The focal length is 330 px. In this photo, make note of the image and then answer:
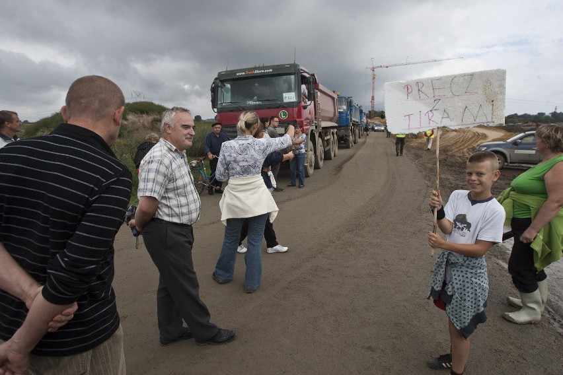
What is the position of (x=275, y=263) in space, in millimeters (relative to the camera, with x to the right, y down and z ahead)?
(-77, 1048, 4562)

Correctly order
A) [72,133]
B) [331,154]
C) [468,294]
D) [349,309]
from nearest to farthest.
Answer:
[72,133] < [468,294] < [349,309] < [331,154]

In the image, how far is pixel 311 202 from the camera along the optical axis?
7.75 meters

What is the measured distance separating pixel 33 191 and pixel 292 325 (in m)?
2.53

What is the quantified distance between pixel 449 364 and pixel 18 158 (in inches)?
119

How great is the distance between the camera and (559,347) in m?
2.80

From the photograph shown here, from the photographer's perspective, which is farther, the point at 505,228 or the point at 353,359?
the point at 505,228

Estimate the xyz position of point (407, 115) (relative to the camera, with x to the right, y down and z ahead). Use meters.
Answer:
(1.14, -0.65, 3.01)

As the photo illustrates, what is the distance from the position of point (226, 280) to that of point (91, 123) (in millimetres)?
2960

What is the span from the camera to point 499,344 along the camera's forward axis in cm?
285

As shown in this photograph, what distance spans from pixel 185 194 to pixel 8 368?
4.83ft

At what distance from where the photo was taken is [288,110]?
9102mm

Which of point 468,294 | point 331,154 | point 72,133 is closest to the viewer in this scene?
point 72,133

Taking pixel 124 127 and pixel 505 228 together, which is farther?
pixel 124 127

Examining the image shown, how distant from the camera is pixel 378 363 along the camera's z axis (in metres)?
2.66

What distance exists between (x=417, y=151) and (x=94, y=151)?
19.0 meters

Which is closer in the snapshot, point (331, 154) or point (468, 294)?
point (468, 294)

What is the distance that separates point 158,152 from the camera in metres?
2.46

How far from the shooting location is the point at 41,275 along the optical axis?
133 cm

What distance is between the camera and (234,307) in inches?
138

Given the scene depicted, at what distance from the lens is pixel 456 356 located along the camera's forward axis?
7.58 feet

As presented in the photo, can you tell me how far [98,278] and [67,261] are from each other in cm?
26

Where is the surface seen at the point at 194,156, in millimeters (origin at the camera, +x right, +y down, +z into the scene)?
(-3795, -1342, 14508)
